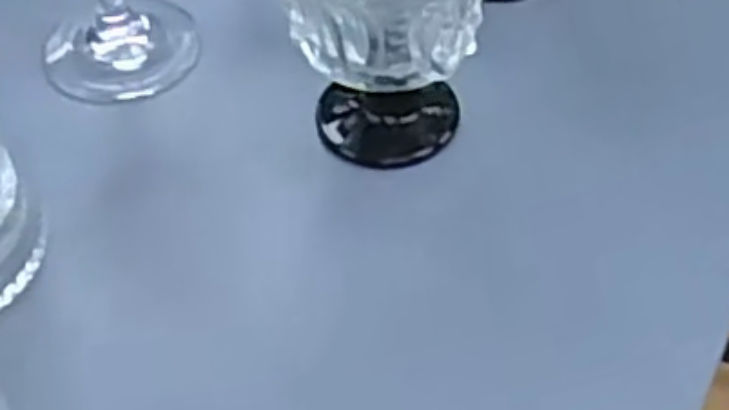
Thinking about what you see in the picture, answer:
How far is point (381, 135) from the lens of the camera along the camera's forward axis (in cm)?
46.3

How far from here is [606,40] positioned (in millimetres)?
710

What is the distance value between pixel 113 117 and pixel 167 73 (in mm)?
33

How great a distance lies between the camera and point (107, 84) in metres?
0.509

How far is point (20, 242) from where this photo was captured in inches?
16.99

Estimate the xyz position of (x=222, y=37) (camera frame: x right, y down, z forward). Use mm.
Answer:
(-66, -79, 513)

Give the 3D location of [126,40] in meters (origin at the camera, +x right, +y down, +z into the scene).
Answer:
(-0.106, -0.074, 0.495)

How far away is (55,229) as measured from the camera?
1.440ft

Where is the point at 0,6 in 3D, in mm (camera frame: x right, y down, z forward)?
(-177, -98, 547)

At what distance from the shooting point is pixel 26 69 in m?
0.521

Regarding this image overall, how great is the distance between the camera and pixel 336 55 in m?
0.411

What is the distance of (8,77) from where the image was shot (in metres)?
0.525

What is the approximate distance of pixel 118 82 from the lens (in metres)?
0.512
